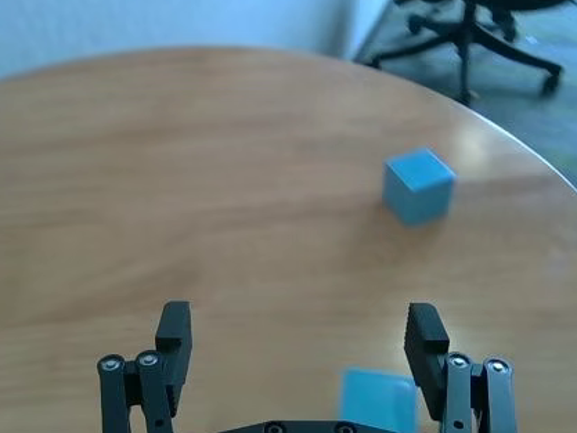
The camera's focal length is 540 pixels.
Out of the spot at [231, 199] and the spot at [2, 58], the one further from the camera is the spot at [2, 58].
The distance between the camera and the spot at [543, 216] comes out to 334 millimetres.
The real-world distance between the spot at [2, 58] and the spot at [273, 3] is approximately 740 millimetres.
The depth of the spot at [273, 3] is 1162 millimetres.
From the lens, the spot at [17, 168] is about 386 millimetres away.
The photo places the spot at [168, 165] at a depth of 381 millimetres.
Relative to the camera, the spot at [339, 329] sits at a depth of 282 millimetres.
